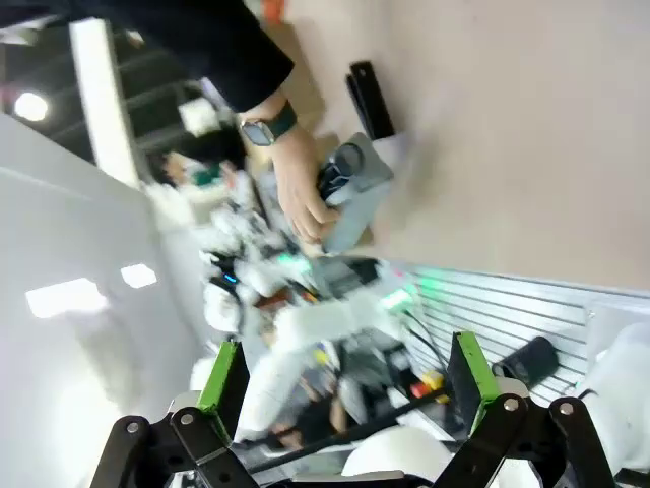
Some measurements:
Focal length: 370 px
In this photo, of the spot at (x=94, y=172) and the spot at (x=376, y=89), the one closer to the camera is the spot at (x=376, y=89).
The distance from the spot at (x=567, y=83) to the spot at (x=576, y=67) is 0.7 inches.
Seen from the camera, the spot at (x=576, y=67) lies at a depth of 8.1 inches.
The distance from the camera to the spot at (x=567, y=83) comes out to 8.7 inches.
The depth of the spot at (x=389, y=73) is 18.4 inches.
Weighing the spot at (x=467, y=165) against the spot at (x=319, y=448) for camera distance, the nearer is the spot at (x=467, y=165).
